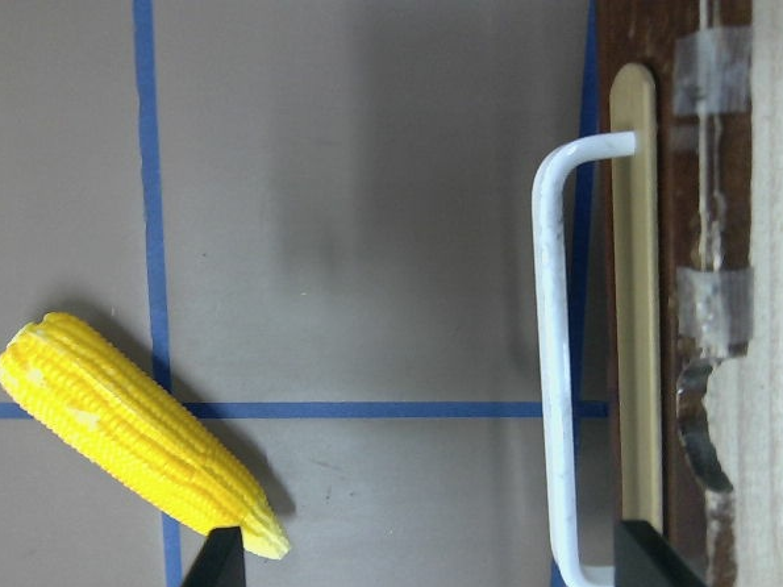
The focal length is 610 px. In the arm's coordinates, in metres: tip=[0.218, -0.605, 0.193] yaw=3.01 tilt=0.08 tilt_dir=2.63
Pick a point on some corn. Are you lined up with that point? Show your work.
Corn: pixel (137, 446)
Spot straight below the gripper: (376, 367)
Offset right in the picture ~ -0.125 m
Offset up in the picture ~ -0.028 m
Picture right, in the arm's axes = (cos(yaw), sin(yaw)) = (cos(3.01), sin(3.01)) = (-0.991, 0.131)
Picture up, in the arm's axes = (-sin(yaw), cos(yaw)) = (-0.131, -0.991)
Move = offset right * picture right + offset up * picture up = -0.125 * (-0.991, 0.131) + (-0.028) * (-0.131, -0.991) = (0.128, 0.011) m
New position = tip + move = (0.218, -0.605) + (0.128, 0.011) = (0.346, -0.594) m
Length of the move = sqrt(0.128**2 + 0.011**2) = 0.128 m
Lined up (within 0.02 m)? 0.128 >= 0.02, so no
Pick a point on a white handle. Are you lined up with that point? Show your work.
White handle: pixel (552, 381)
Spot straight below the gripper: (376, 367)
Offset right in the picture ~ 0.052 m
Offset up in the picture ~ 0.027 m, after correcting for the viewing angle (in raw pixels, the point is below the landing spot)
Picture right, in the arm's axes = (cos(yaw), sin(yaw)) = (cos(3.01), sin(3.01)) = (-0.991, 0.131)
Picture up, in the arm's axes = (-sin(yaw), cos(yaw)) = (-0.131, -0.991)
Move = offset right * picture right + offset up * picture up = 0.052 * (-0.991, 0.131) + 0.027 * (-0.131, -0.991) = (-0.055, -0.020) m
New position = tip + move = (0.218, -0.605) + (-0.055, -0.020) = (0.163, -0.625) m
Length of the move = sqrt((-0.055)**2 + (-0.020)**2) = 0.059 m
Lined up (within 0.02 m)? 0.059 >= 0.02, so no
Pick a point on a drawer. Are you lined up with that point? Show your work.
Drawer: pixel (758, 499)
Spot straight below the gripper: (376, 367)
Offset right in the picture ~ 0.105 m
Offset up in the picture ~ -0.004 m
Picture right, in the arm's axes = (cos(yaw), sin(yaw)) = (cos(3.01), sin(3.01)) = (-0.991, 0.131)
Picture up, in the arm's axes = (-sin(yaw), cos(yaw)) = (-0.131, -0.991)
Move = offset right * picture right + offset up * picture up = 0.105 * (-0.991, 0.131) + (-0.004) * (-0.131, -0.991) = (-0.104, 0.018) m
New position = tip + move = (0.218, -0.605) + (-0.104, 0.018) = (0.114, -0.587) m
Length of the move = sqrt((-0.104)**2 + 0.018**2) = 0.106 m
Lined up (within 0.02 m)? 0.106 >= 0.02, so no
